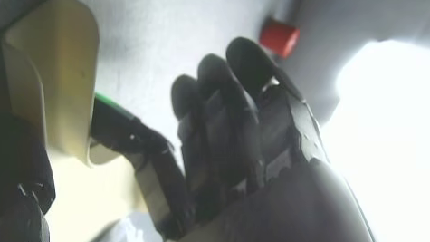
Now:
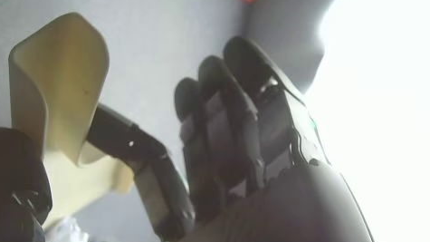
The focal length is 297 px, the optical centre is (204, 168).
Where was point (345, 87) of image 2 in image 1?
[357, 128]
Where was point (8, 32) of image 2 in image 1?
[129, 91]
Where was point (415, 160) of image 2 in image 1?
[417, 195]
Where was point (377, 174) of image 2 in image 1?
[381, 205]
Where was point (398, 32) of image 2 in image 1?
[407, 88]
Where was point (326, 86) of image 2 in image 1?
[340, 126]
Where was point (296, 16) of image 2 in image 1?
[319, 67]
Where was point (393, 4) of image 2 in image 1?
[403, 66]
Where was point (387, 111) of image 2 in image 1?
[394, 152]
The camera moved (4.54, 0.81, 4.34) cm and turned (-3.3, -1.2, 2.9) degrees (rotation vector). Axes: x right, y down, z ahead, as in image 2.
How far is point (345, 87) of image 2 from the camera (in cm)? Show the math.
In image 1: (357, 128)
Lens distortion: small
With the camera's turn undone = (357, 128) rotated by (3.3, 1.2, -2.9) degrees = (364, 102)
Shift in x = 364 - 345 = 19 px
Pixels from centre = 364 - 204 = 160 px
Depth = (focal length * move right - pixels from centre * move ahead) / shift = (297 * 4.54 - 160 * 4.34) / 19 = (1348.38 - 694.4) / 19 = 653.98 / 19 = 34.4 cm
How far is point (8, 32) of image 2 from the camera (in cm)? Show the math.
In image 1: (129, 91)
Lens distortion: small
With the camera's turn undone = (129, 91) rotated by (3.3, 1.2, -2.9) degrees = (130, 77)
Shift in x = 130 - 8 = 122 px
Pixels from centre = 130 - 204 = -74 px
Depth = (focal length * move right - pixels from centre * move ahead) / shift = (297 * 4.54 - (-74) * 4.34) / 122 = (1348.38 - (-321.16)) / 122 = 1669.54 / 122 = 13.7 cm
